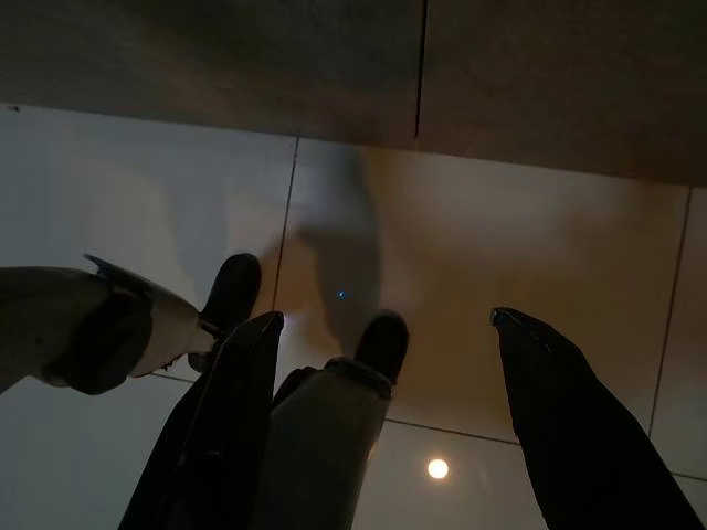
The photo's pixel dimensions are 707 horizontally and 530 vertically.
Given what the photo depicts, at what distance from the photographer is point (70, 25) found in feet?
1.217

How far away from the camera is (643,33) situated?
0.870ft

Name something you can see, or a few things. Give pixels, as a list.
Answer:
- floor [519,255]

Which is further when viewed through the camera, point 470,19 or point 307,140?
point 307,140

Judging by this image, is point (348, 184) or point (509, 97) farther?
point (348, 184)

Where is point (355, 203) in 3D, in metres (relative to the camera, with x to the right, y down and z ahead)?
(-0.001, -0.067, 0.657)

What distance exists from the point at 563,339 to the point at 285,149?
24.48 inches

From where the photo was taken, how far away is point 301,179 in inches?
26.31

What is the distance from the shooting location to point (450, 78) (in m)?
0.360

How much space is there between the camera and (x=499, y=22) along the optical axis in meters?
0.273

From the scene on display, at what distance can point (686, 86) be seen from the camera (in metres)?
0.321

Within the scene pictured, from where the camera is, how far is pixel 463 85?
14.59 inches

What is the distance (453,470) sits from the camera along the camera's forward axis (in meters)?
0.639

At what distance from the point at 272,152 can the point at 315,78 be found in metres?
0.289

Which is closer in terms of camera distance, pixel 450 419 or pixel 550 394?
pixel 550 394

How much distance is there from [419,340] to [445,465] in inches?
7.43

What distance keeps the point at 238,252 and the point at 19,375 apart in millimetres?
404

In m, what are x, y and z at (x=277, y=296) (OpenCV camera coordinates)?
(-0.118, 0.071, 0.668)
